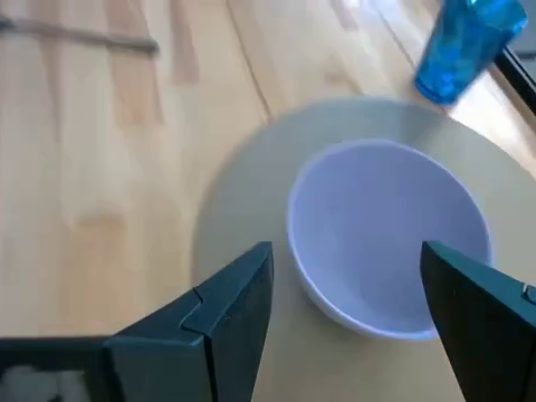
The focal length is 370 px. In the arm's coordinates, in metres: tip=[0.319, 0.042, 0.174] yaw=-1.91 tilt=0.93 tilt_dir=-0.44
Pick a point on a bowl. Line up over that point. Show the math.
Bowl: pixel (385, 236)
Where the gripper would land: (299, 359)
Error right in the picture ≈ 0.071 m
Error up in the picture ≈ 0.100 m
Picture right, in the arm's axes = (cos(yaw), sin(yaw)) = (cos(-1.91), sin(-1.91)) = (-0.333, -0.943)
Picture up, in the arm's axes = (-sin(yaw), cos(yaw)) = (0.943, -0.333)
Move = error right · picture right + error up · picture up = 0.071 · (-0.333, -0.943) + 0.100 · (0.943, -0.333) = (0.071, -0.100) m
Target = tip + move = (0.319, 0.042) + (0.071, -0.100) = (0.390, -0.058) m
Length of the move = √(0.071² + (-0.100)²) = 0.123 m
Lined up to begin with (within 0.02 m)? 0.123 ≥ 0.02, so no
